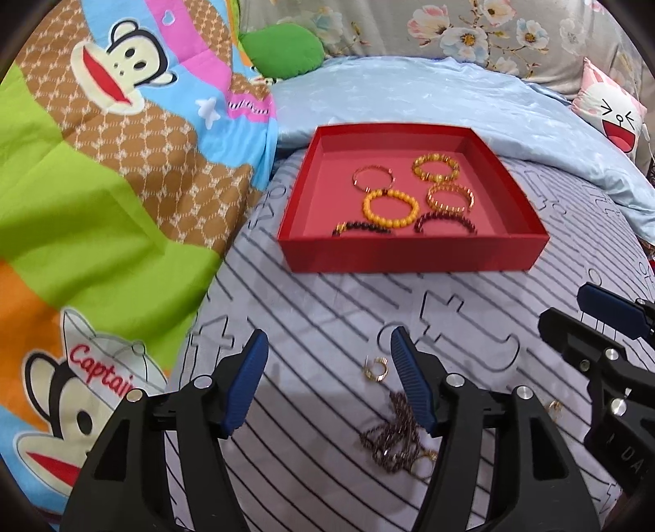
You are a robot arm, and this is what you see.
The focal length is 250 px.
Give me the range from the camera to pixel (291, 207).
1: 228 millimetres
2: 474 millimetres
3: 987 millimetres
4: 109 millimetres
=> 1
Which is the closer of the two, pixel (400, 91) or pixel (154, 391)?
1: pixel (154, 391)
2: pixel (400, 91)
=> 1
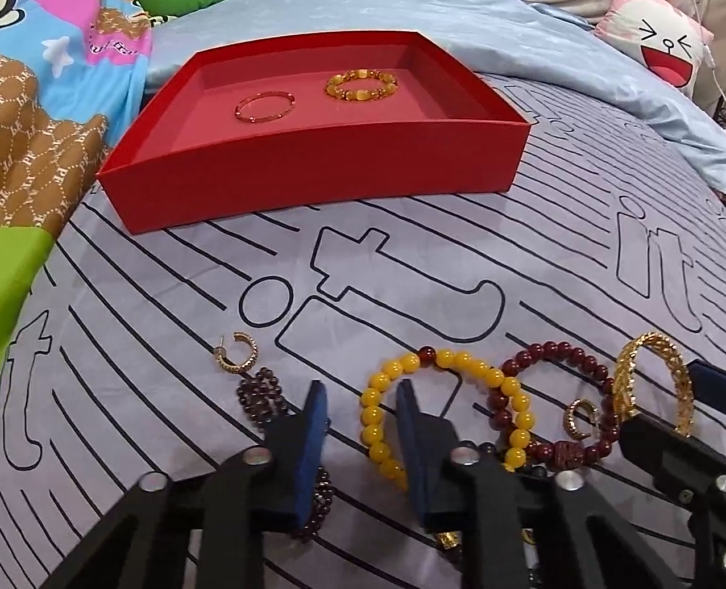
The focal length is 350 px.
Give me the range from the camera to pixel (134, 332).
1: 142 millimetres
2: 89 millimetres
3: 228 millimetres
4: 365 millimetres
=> 1
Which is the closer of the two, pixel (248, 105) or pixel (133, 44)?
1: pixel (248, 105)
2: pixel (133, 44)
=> 1
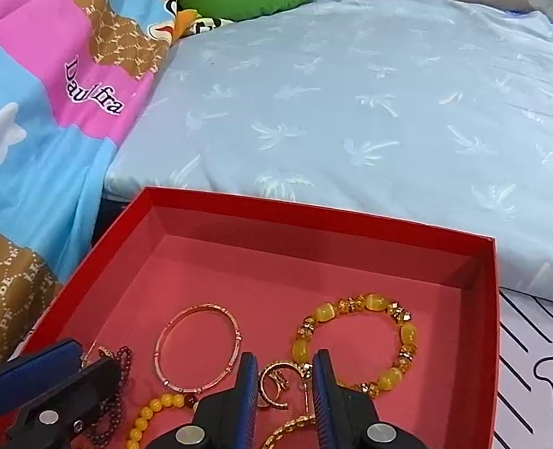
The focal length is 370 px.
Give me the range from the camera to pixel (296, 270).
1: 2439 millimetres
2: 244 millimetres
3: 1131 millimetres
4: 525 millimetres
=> 2
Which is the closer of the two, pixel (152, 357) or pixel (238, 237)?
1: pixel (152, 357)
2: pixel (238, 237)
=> 1
